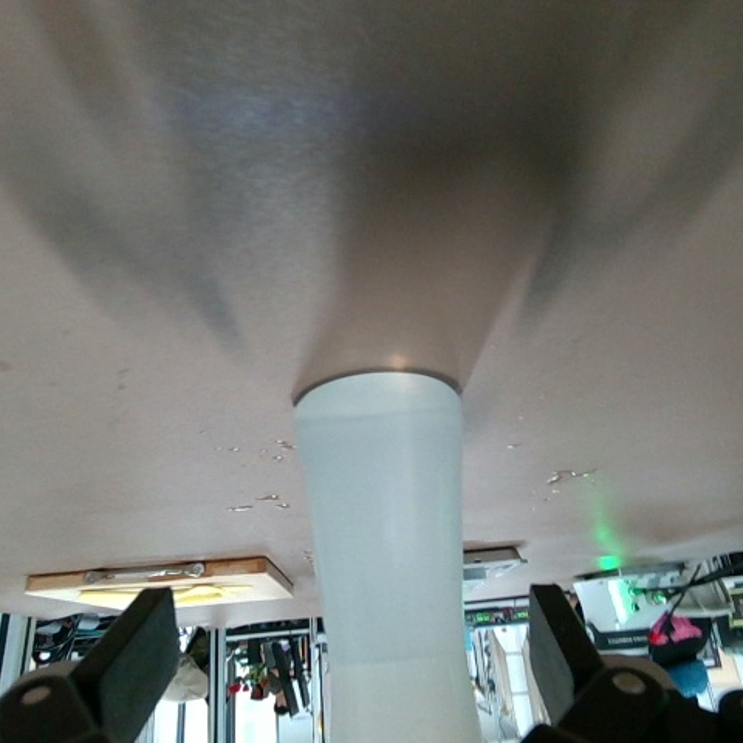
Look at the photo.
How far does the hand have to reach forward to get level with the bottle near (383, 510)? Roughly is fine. 5 centimeters.
